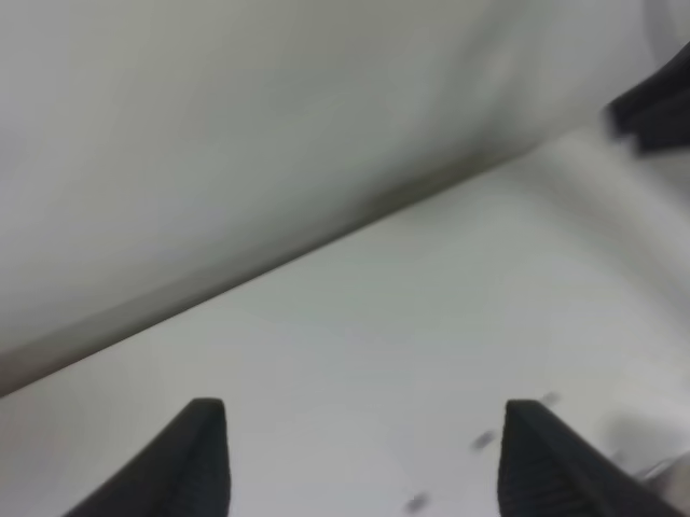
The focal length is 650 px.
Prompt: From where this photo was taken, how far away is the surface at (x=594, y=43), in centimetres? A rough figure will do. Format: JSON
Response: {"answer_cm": 56}

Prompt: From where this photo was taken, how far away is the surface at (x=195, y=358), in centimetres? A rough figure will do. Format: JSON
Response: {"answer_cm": 40}

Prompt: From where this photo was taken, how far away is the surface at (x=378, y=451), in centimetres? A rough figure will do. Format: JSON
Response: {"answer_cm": 39}

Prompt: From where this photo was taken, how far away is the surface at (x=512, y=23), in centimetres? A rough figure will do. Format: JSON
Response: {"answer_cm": 47}

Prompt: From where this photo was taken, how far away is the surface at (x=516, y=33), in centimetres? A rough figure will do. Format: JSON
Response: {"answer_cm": 48}

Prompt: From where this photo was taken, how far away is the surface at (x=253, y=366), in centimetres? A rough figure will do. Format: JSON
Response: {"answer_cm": 40}

